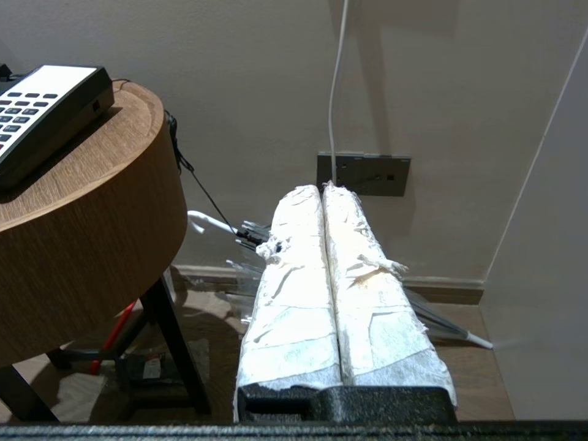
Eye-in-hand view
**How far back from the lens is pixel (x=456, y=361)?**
That's 853 millimeters.

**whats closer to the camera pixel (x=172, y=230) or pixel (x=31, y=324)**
Should be pixel (x=31, y=324).

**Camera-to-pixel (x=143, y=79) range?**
It's 697 millimeters away.

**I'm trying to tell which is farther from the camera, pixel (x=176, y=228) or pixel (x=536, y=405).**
Pixel (x=536, y=405) is the farther one.

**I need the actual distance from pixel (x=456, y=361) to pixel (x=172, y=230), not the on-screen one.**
Close to 679 millimeters.

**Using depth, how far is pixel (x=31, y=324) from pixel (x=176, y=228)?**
About 182 millimeters, straight-line.

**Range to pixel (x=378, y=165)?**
It's roughly 772 millimeters from the lens.

